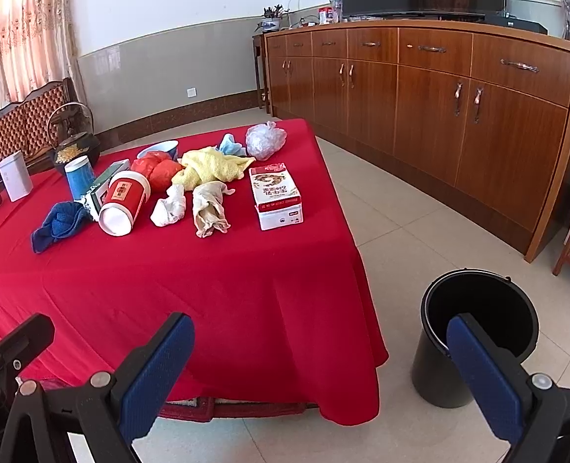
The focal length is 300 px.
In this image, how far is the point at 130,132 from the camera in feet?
8.478

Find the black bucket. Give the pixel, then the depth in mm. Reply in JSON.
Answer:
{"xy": [500, 308], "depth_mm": 515}

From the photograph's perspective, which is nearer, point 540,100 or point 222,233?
point 222,233

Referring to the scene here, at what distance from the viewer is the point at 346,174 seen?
1.490 meters

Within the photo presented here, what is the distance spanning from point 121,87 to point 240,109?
127.2cm

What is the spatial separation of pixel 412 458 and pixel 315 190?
565mm

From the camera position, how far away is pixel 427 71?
98.6 cm

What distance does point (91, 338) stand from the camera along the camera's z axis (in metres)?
0.410

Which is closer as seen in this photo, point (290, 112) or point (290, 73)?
point (290, 73)

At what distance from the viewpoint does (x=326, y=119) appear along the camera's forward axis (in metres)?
1.816

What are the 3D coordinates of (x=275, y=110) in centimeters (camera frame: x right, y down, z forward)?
(-9.7, -105.1, 248.8)

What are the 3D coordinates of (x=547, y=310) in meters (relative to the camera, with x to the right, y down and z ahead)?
(0.803, 0.256, 0.648)

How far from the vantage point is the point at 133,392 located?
0.226ft

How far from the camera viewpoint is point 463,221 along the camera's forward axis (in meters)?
1.075

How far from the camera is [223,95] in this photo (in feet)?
9.180

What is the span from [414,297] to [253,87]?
2754 mm

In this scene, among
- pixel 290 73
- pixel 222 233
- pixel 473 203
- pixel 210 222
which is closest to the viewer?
pixel 210 222

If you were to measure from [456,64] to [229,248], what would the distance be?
1050 millimetres
